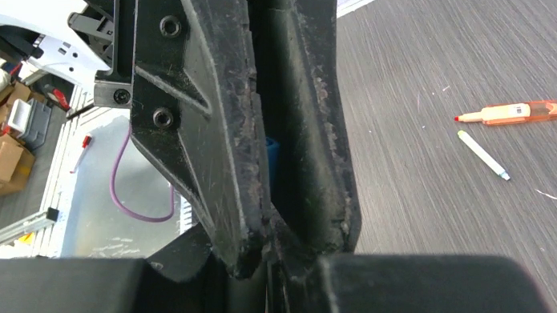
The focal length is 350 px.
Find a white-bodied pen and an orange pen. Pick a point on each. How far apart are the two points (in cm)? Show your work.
White-bodied pen: at (465, 138), depth ≈ 44.3 cm
Orange pen: at (547, 110), depth ≈ 40.3 cm
Offset across the image ≈ 8.0 cm
Depth offset = 44.3 - 40.3 = 4.0 cm
Straight-line distance = sqrt(offset across the image^2 + depth offset^2) = sqrt(8.0^2 + 4.0^2) = 8.9 cm
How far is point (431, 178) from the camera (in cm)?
44.5
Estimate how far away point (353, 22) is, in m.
0.637
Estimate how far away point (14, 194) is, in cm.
267.6
